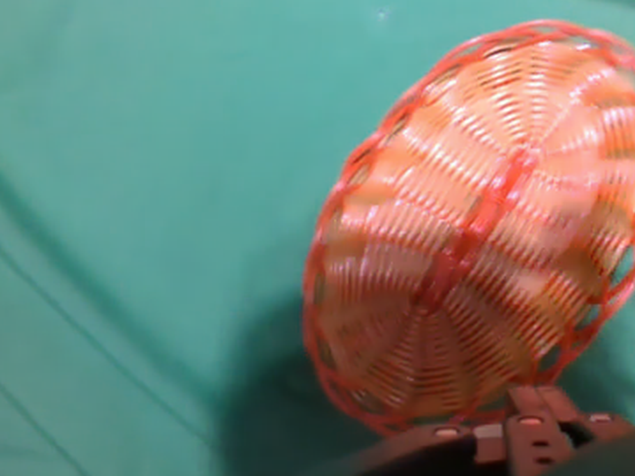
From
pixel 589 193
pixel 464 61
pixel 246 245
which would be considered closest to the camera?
pixel 464 61

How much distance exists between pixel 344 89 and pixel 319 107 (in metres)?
0.016

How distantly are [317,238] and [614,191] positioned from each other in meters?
0.151

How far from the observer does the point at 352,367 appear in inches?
15.65

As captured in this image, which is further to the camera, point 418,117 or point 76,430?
point 76,430

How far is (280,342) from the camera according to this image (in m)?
0.430

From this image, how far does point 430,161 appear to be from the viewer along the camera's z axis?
396 millimetres

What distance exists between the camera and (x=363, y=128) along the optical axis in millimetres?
411

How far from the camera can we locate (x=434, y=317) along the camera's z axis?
410 mm

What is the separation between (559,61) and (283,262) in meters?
0.173

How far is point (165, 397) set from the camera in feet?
1.434

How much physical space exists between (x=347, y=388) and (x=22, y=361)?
174 millimetres

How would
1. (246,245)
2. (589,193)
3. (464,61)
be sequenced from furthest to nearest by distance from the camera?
(246,245) > (589,193) > (464,61)

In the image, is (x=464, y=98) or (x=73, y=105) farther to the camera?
(x=73, y=105)

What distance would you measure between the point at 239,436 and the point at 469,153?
19.5cm

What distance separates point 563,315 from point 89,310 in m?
0.245

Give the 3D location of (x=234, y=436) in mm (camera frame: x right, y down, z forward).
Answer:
(-44, 106, 439)

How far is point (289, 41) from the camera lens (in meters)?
0.407

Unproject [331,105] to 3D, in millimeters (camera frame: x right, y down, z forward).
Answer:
(7, -68, 410)

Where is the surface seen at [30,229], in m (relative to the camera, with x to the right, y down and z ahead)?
(-0.145, -0.005, 0.428)

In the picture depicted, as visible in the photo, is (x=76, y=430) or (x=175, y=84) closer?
(x=175, y=84)

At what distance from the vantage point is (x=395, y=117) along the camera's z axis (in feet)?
1.219

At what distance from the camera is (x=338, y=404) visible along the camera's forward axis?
1.260 ft
